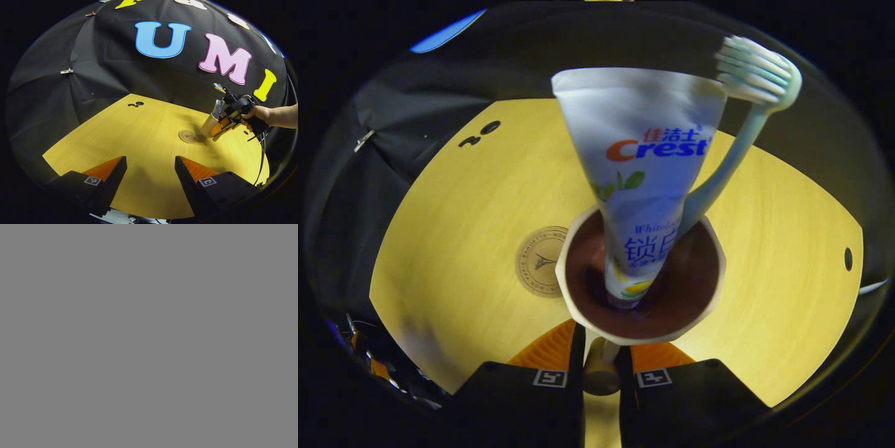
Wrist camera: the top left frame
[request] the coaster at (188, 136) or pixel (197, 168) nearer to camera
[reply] pixel (197, 168)
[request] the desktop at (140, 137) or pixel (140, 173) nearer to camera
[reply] pixel (140, 173)
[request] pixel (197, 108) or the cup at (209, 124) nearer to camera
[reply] the cup at (209, 124)
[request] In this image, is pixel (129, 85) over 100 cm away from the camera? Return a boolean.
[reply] false
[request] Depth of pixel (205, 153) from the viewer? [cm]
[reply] 31.5 cm
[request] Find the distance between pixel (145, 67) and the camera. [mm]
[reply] 576 mm
